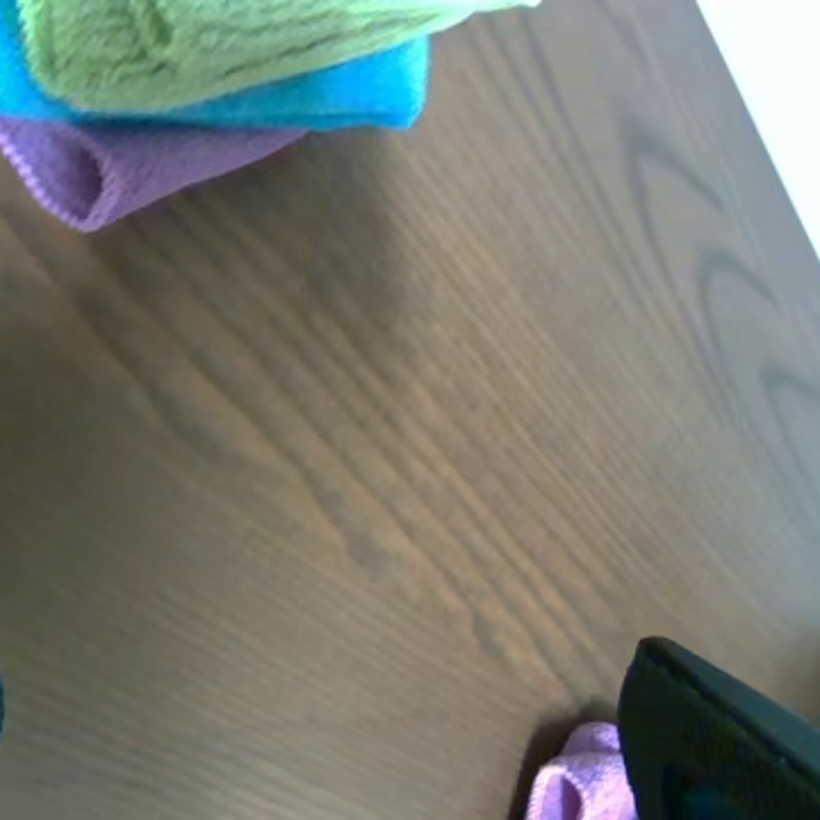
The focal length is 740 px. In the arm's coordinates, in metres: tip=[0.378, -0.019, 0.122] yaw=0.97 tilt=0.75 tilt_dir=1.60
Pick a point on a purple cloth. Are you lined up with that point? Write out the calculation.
Purple cloth: pixel (99, 169)
Going straight down, the gripper lands at: (6, 515)
Error right in the image ≈ 0.015 m
Error up in the image ≈ 0.091 m
Image right, in the arm's axes = (cos(yaw), sin(yaw)) = (cos(0.97), sin(0.97)) = (0.565, 0.825)
Image up, in the arm's axes = (-sin(yaw), cos(yaw)) = (-0.825, 0.565)
Move = error right × image right + error up × image up = 0.015 × (0.565, 0.825) + 0.091 × (-0.825, 0.565) = (-0.067, 0.064) m
Goal = tip + move = (0.378, -0.019) + (-0.067, 0.064) = (0.311, 0.045) m
Length of the move = √((-0.067)² + 0.064²) = 0.093 m
Lined up (within 0.02 m)? 0.093 ≥ 0.02, so no
